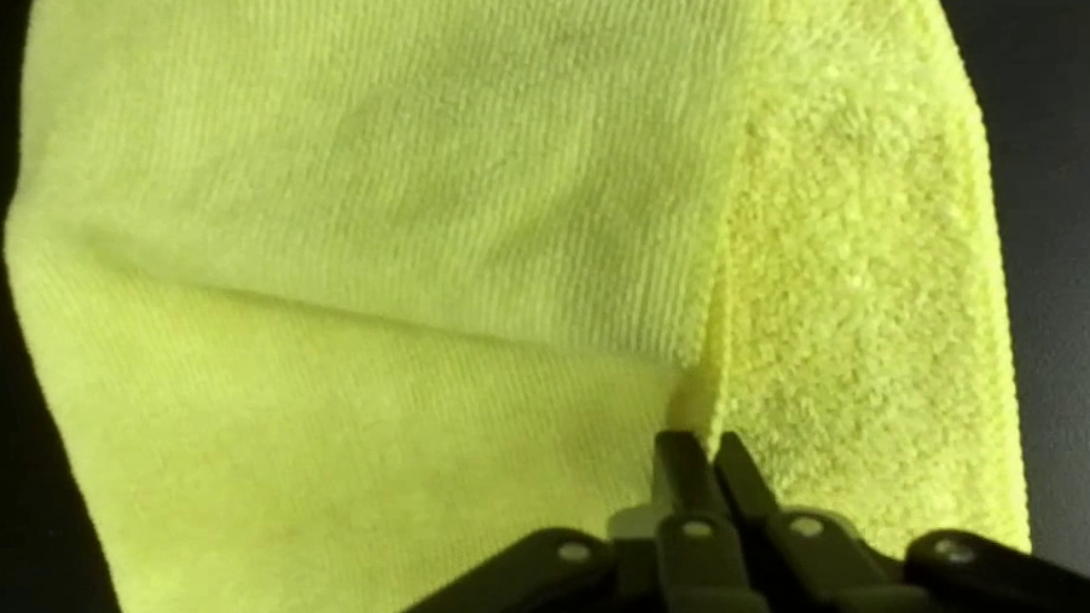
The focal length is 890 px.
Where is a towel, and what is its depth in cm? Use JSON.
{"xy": [496, 198], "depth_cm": 15.4}
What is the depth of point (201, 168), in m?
0.160
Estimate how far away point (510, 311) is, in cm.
15.7
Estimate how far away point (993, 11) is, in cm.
15.5
